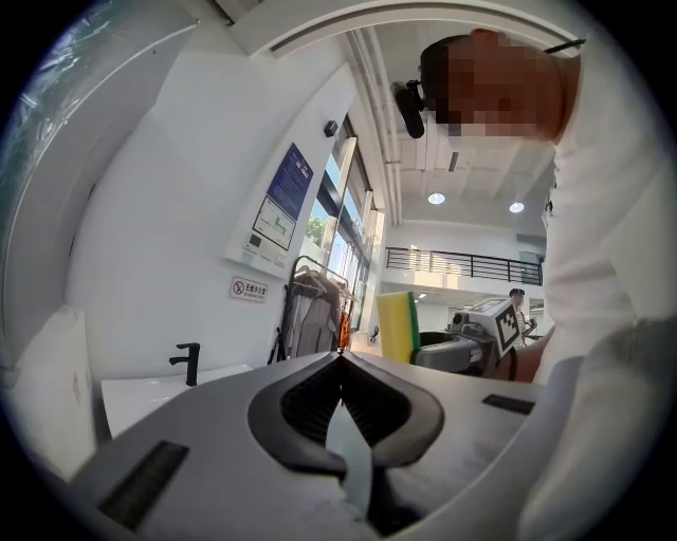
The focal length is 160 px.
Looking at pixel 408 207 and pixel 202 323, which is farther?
pixel 408 207

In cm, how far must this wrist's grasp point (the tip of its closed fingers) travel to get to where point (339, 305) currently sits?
116.3

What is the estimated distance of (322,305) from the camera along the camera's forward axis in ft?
4.08

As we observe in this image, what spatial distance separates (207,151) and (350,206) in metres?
3.22

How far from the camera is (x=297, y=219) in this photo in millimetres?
1078

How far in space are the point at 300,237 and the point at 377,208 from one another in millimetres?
4493

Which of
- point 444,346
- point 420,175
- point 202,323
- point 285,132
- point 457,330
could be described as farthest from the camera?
point 420,175

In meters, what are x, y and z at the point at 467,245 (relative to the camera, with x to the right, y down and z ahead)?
(4.263, -0.840, 4.330)

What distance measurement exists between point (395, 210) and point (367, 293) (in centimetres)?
291.8

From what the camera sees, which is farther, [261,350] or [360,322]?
[360,322]

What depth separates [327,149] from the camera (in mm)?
1296

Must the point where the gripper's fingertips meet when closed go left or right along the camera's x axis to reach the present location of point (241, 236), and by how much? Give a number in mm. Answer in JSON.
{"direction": "left", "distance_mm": 465}

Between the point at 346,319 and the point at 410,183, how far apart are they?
4.77 meters

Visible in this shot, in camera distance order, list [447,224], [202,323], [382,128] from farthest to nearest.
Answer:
[447,224] > [382,128] > [202,323]

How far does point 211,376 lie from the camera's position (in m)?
0.53

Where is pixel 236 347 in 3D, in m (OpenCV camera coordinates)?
(-0.546, 0.418, 0.751)

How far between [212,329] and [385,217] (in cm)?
525.8

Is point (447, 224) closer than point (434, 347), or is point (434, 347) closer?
point (434, 347)

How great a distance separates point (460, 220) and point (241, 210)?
6044mm

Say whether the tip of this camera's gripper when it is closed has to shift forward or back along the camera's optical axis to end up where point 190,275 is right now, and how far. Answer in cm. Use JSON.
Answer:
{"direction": "forward", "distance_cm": 42.5}

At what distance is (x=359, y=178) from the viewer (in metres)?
3.64

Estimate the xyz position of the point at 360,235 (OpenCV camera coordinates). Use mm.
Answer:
(523, -784, 3379)

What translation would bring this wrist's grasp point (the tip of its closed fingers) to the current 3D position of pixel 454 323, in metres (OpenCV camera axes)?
(0.187, 0.033, 0.112)

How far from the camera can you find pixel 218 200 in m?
0.60

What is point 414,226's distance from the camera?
5170 millimetres

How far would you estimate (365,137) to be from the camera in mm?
2760

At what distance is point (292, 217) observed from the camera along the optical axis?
40.41 inches
